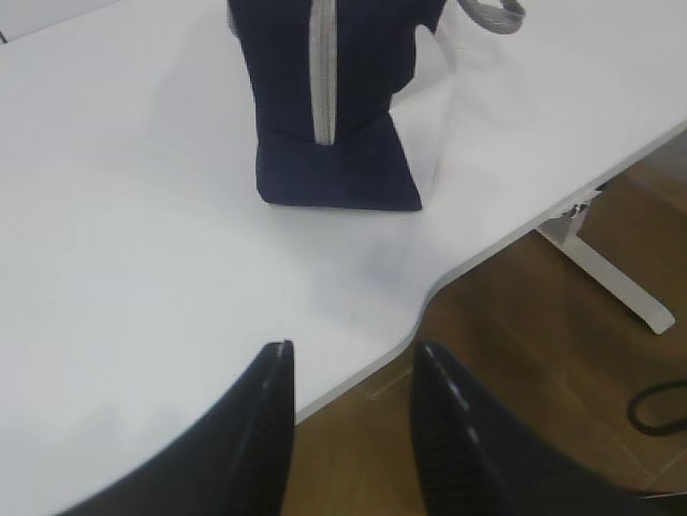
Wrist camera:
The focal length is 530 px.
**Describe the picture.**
A dark navy fabric item with a grey strip down its middle sits on a white table above a brown floor, with two dark gripper fingers in the foreground.

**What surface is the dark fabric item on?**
It is on a white tabletop.

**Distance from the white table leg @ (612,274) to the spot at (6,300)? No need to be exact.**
About 126 centimetres

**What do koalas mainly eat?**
Koalas mainly eat eucalyptus leaves.

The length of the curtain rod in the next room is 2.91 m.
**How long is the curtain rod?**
2.91 m

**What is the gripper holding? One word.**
Nothing

